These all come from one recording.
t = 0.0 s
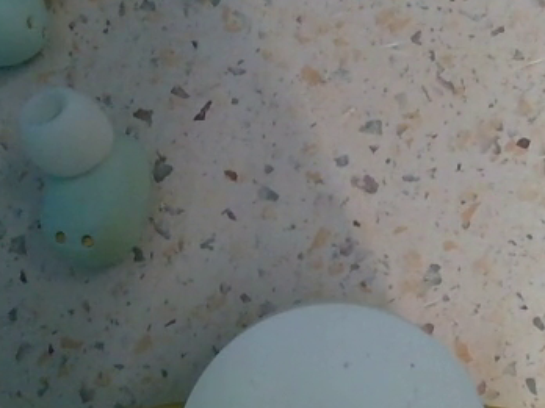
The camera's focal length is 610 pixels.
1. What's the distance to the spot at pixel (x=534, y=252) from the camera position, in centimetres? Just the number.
9.7
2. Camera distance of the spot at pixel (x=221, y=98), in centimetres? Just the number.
10.5
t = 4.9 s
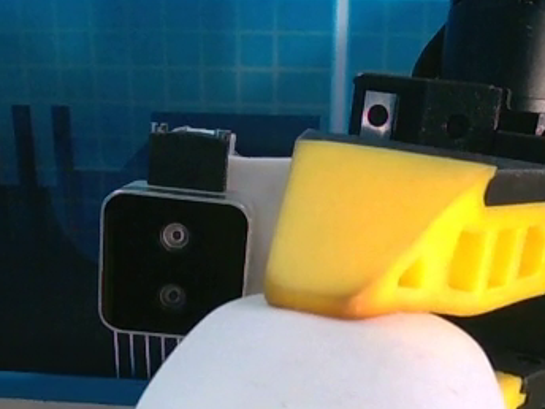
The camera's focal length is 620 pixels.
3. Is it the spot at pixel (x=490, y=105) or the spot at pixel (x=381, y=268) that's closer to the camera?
spot at pixel (x=381, y=268)
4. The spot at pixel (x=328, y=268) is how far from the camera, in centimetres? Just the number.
8.3
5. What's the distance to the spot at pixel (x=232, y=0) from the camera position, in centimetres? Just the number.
62.7
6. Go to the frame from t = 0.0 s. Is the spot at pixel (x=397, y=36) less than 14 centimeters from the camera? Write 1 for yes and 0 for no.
1
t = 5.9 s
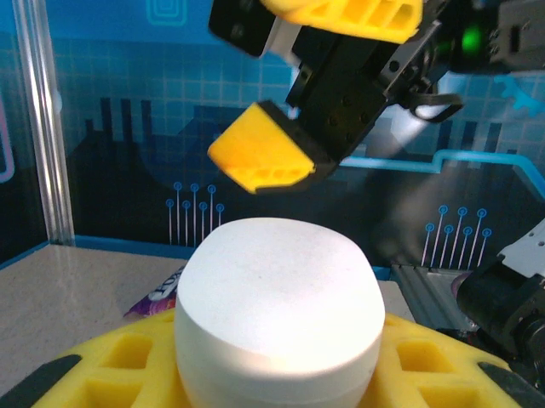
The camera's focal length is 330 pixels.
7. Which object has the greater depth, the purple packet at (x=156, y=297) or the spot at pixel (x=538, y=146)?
spot at pixel (x=538, y=146)
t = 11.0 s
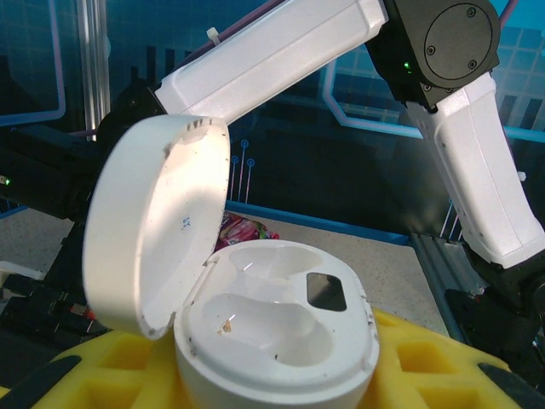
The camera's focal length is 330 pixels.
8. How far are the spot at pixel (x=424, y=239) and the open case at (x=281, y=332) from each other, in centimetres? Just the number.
69.1
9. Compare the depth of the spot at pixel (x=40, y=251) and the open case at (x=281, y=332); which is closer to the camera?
open case at (x=281, y=332)
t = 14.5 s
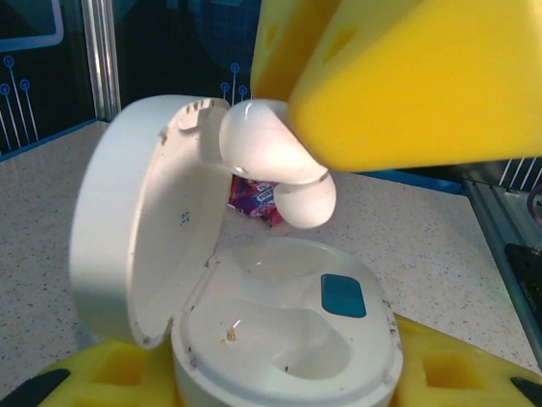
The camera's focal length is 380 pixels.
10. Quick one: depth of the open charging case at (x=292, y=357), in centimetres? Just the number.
6.3
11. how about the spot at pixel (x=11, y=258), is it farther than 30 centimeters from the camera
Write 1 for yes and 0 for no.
1
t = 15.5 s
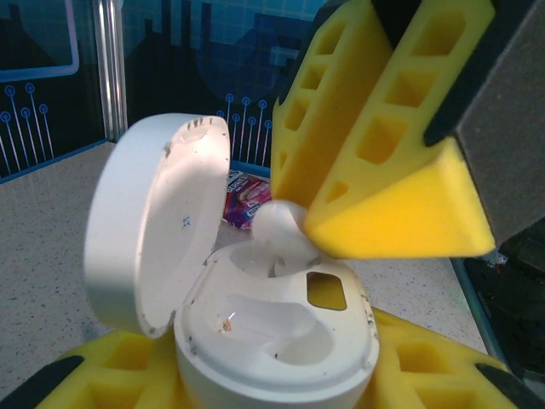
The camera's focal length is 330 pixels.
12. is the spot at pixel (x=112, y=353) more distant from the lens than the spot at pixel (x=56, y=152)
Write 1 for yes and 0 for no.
0
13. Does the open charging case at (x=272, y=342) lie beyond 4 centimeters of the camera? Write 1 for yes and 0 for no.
1
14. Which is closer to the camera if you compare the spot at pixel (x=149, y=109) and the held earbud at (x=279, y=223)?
held earbud at (x=279, y=223)
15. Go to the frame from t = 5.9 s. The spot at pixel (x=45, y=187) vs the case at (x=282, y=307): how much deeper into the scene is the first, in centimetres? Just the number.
63.8
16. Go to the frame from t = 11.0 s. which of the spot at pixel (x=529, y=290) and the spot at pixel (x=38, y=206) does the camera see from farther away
spot at pixel (x=529, y=290)
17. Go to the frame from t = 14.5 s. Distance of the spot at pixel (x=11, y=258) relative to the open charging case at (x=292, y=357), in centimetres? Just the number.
42.1
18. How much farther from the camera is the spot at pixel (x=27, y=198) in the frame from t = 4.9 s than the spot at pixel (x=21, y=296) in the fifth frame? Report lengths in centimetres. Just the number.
35.3
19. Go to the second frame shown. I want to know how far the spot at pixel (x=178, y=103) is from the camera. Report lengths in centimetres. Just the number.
65.2
